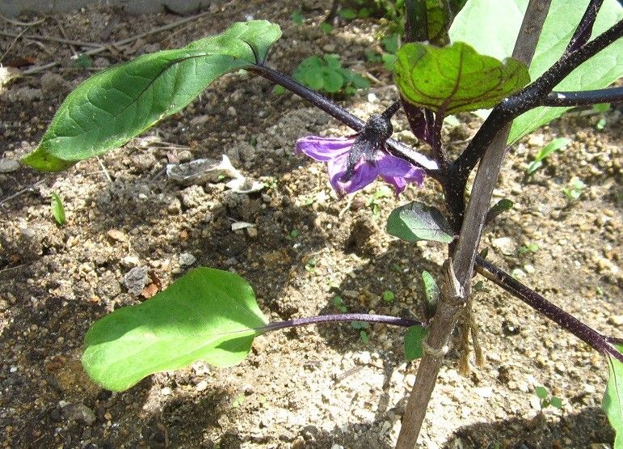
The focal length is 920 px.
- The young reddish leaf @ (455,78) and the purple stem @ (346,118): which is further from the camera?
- the purple stem
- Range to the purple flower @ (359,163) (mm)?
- roughly 292 mm
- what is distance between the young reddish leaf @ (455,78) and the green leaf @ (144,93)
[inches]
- roughly 3.9 in
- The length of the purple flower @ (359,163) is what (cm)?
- roughly 4.2 cm
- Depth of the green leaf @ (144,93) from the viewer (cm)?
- roughly 29.3 cm
